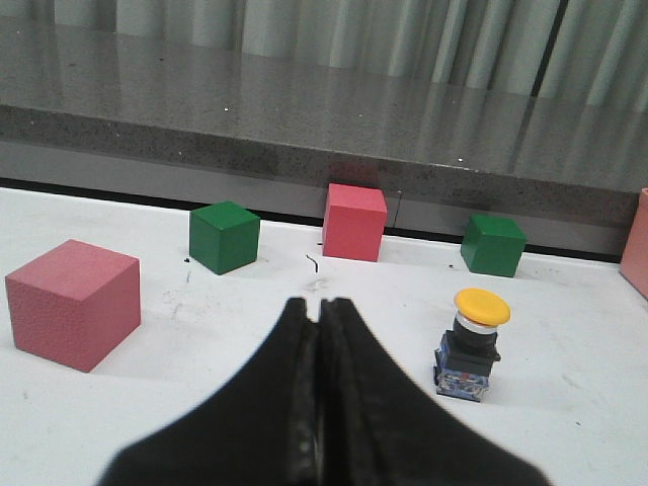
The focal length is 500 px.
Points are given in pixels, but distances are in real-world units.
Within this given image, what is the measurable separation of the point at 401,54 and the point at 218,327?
2.885 ft

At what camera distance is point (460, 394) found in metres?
0.363

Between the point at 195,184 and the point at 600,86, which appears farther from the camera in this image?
the point at 600,86

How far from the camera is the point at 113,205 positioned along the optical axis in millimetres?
564

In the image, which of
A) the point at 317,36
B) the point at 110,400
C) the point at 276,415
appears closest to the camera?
the point at 276,415

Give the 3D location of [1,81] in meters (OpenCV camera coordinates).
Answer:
(-0.394, -0.169, 0.609)

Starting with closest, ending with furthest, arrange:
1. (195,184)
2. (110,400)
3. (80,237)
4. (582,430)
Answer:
(110,400), (582,430), (80,237), (195,184)

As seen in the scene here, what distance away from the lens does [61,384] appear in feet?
1.061

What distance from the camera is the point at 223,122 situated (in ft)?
1.932

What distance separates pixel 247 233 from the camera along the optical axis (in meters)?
0.471

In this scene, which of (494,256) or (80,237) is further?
(494,256)

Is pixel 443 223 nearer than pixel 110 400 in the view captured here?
No

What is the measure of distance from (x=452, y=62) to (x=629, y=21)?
0.380 meters

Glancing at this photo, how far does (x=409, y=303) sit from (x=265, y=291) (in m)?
0.135

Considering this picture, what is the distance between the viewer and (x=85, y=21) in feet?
3.575

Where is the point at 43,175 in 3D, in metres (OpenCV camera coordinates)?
(-0.320, -0.051, 0.569)

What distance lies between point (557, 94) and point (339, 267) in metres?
0.900

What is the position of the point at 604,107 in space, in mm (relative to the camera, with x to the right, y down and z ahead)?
(634, -255, 1133)

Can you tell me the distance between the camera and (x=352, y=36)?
43.49 inches

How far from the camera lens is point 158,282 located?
0.440 meters

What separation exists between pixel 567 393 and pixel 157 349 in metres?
0.312

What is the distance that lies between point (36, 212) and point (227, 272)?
0.225 metres

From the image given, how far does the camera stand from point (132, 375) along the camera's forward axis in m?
0.339
